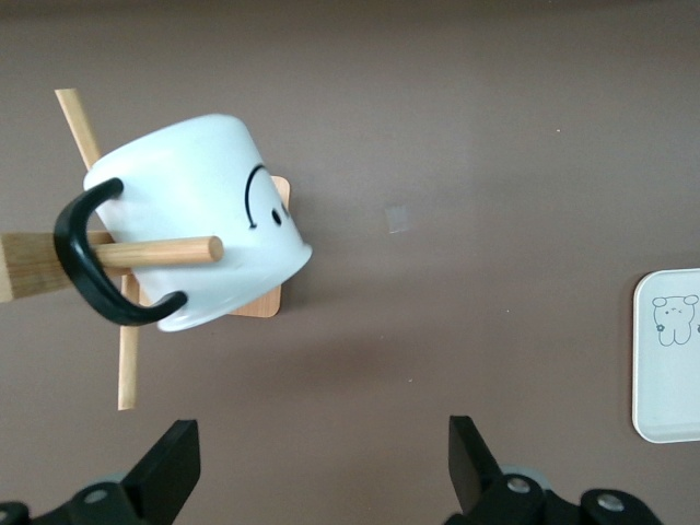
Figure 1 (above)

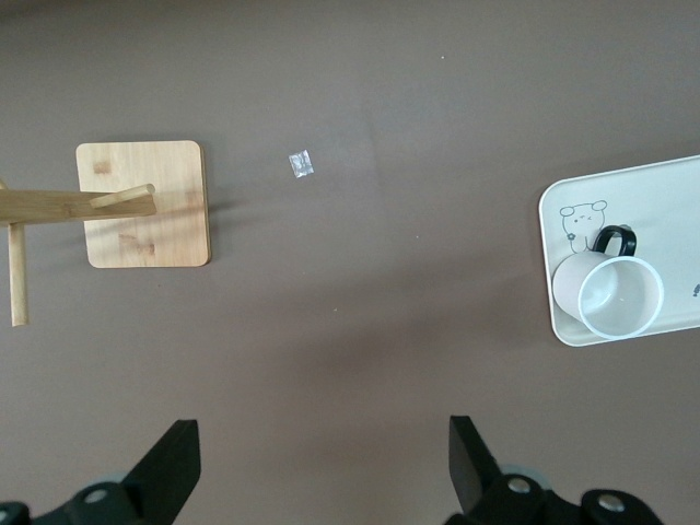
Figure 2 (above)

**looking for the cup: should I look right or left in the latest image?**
right

